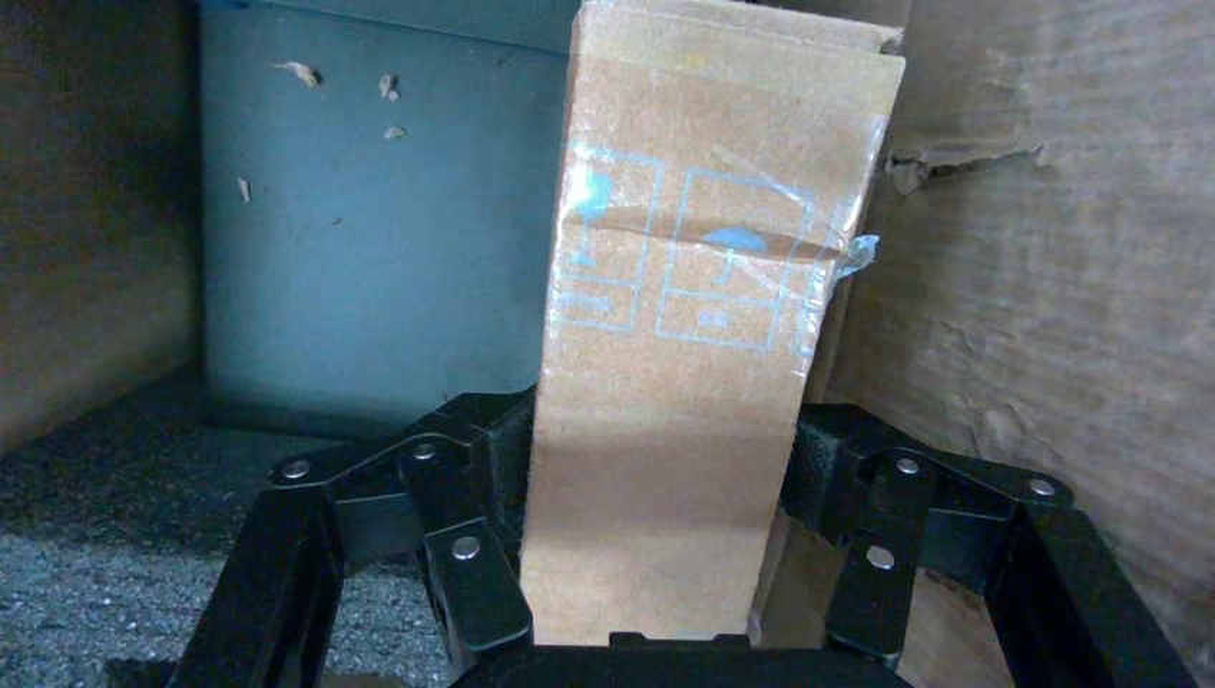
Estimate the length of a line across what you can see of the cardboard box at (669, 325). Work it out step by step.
Physical size: about 5.2 cm
Edge pixels: (547, 313), (815, 340)
Size in pixels = sqrt((815 - 547)^2 + (340 - 313)^2) = 269 px
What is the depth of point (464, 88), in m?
0.247
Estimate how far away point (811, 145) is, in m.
0.112
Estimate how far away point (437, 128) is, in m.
0.251
